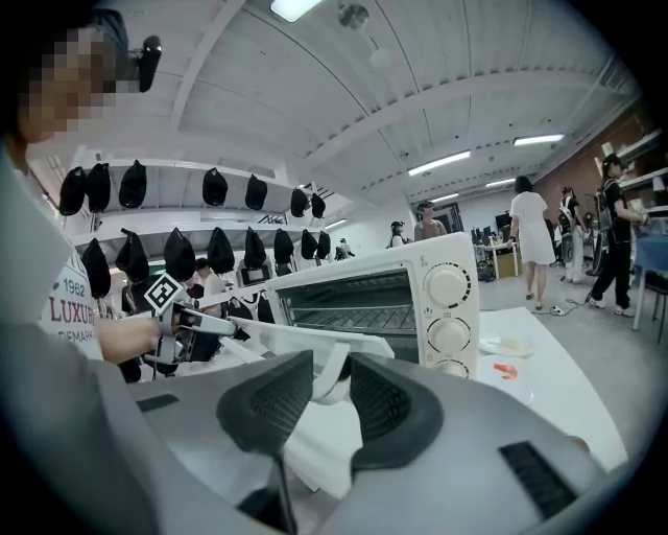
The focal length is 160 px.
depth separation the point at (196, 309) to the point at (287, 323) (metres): 0.13
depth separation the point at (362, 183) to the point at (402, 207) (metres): 0.74
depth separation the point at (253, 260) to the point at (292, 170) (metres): 1.10
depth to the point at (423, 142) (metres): 2.13
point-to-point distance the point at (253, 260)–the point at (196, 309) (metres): 0.71
